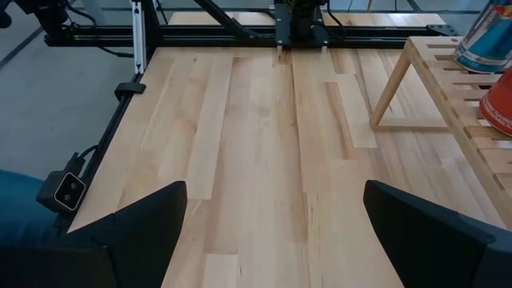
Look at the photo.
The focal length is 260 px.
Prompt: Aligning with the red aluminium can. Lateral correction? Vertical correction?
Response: Right 211 millimeters and up 12 millimeters.

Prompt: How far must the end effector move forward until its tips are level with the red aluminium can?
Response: 139 millimeters.

